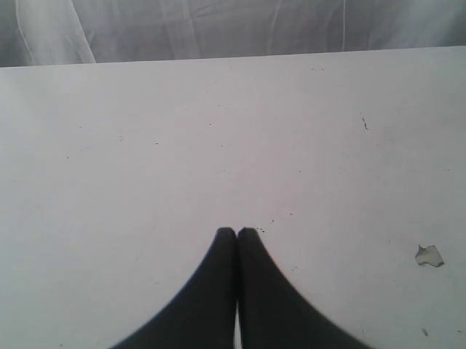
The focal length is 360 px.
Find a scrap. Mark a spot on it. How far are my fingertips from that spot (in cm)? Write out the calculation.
Where the fingertips would meet: pixel (236, 253), depth ~ 12.0 cm
Scrap: pixel (429, 255), depth ~ 30.0 cm
Forward = object depth - fingertip depth = 30.0 - 12.0 = 18.0 cm
Right of the fingertips ~ 16.2 cm
Down from the fingertips ~ 4.9 cm
Distance = sqrt(forward**2 + right**2 + down**2) = sqrt(18.0**2 + 16.2**2 + 4.9**2) = 24.7 cm
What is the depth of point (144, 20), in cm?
70.1
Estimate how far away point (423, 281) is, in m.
0.281
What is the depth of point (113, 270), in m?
0.312
